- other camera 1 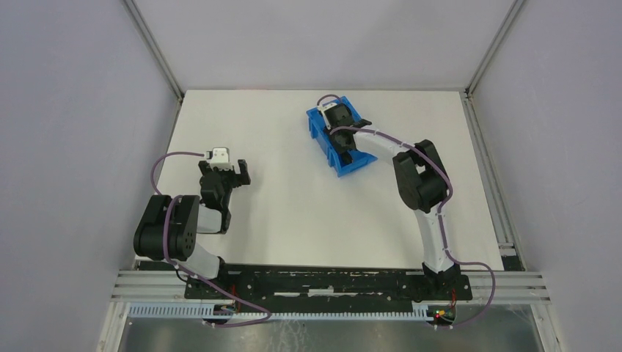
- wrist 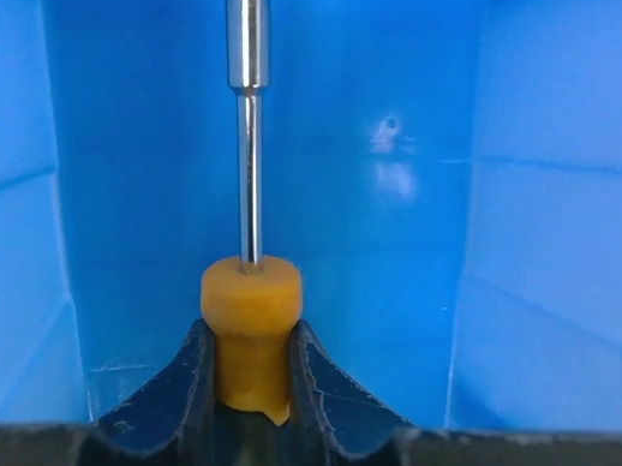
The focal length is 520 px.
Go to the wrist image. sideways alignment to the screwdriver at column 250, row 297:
0.1 centimeters left
